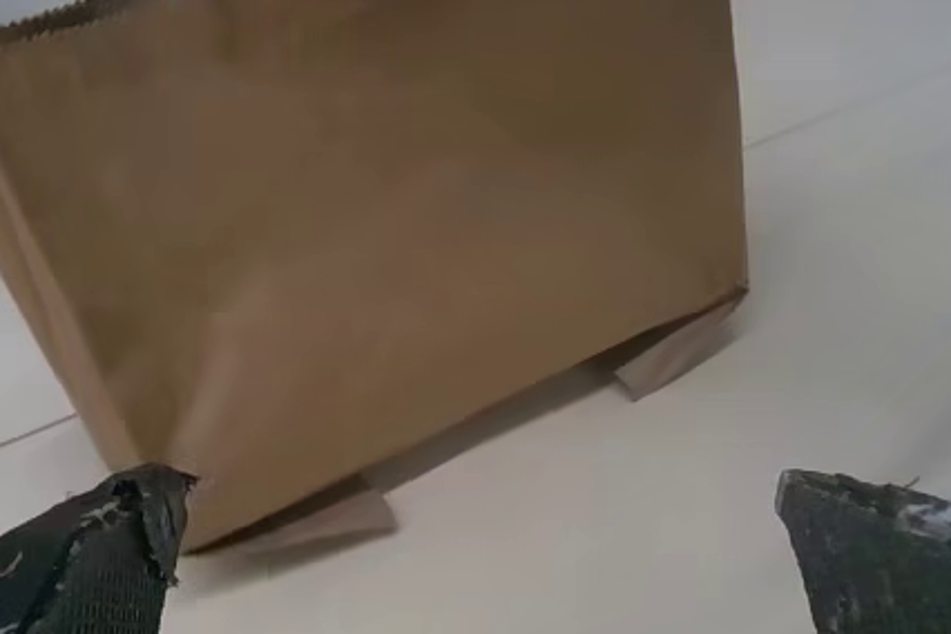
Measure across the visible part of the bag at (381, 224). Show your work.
Actual size ~ 21.0 cm
Edge pixels: (24, 313), (739, 136)
Size in pixels = sqrt((739 - 24)**2 + (313 - 136)**2) = 737 px
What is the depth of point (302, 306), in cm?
22.3
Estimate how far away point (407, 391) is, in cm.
24.6
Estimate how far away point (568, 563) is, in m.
0.24
